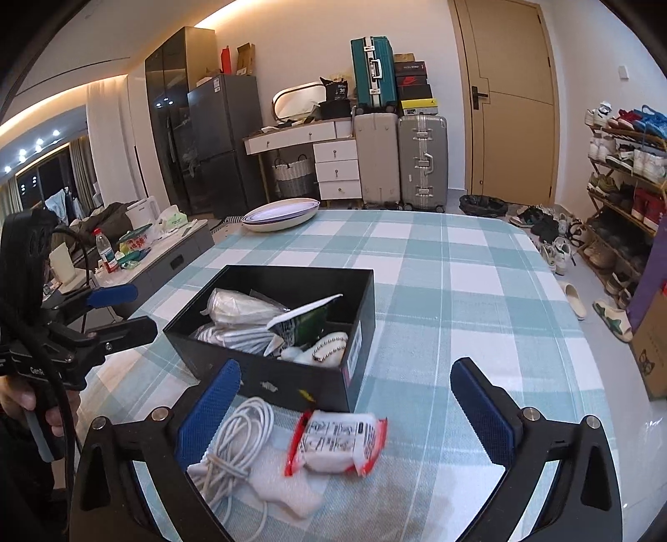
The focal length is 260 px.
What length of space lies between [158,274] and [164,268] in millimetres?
40

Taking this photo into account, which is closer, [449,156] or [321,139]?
[321,139]

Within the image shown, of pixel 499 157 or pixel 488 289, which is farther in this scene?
pixel 499 157

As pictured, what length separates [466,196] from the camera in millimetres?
1165

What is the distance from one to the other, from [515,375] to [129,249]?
1452mm

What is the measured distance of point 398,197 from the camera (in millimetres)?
1807

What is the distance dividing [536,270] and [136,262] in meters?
1.286

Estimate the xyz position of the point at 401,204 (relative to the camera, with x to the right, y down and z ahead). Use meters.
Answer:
(0.419, -0.644, 1.846)

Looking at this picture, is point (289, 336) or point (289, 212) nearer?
point (289, 336)

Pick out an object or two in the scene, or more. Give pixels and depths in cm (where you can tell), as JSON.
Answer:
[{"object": "white cable coil", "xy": [238, 438]}, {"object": "bubble-wrap sheet", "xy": [288, 488], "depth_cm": 12.7}, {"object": "black box", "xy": [292, 382], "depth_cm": 17.0}, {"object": "red-edged packet", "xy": [338, 442], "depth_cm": 14.6}, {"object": "white printed pouch", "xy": [304, 315], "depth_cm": 20.0}, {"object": "white oval dish", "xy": [279, 215]}]

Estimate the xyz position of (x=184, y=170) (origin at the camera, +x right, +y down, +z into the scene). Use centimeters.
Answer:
(-180.1, -132.1, 221.0)

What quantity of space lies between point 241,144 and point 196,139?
52.7cm

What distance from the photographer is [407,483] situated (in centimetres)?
14.1

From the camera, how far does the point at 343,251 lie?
17.31 inches

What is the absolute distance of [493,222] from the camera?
0.501m

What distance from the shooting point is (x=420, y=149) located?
1515 millimetres

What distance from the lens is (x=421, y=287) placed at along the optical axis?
1.091ft

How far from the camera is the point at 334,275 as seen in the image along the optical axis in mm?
250
